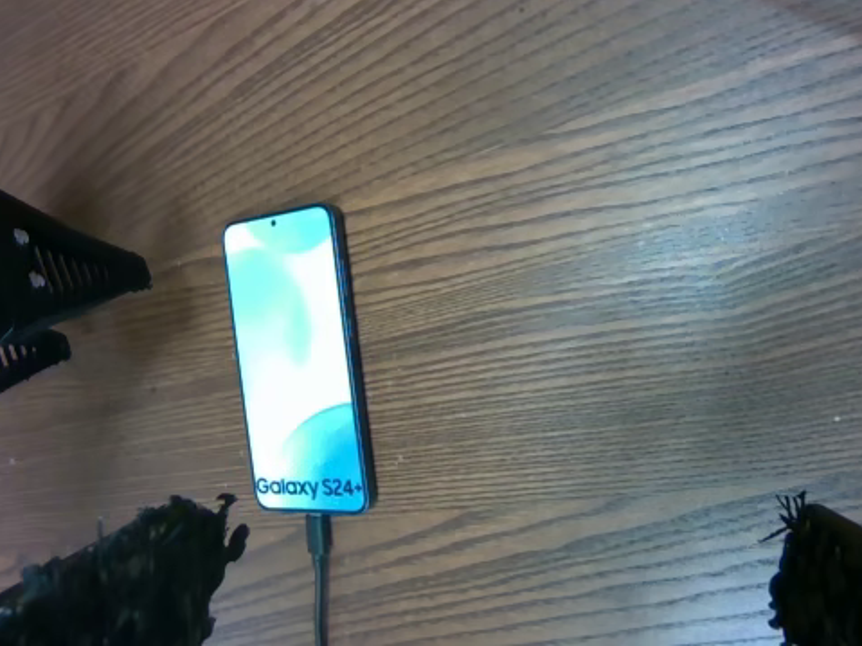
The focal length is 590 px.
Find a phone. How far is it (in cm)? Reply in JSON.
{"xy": [287, 258], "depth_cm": 29.8}
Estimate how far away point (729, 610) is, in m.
0.241
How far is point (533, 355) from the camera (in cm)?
26.4
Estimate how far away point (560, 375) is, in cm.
26.0
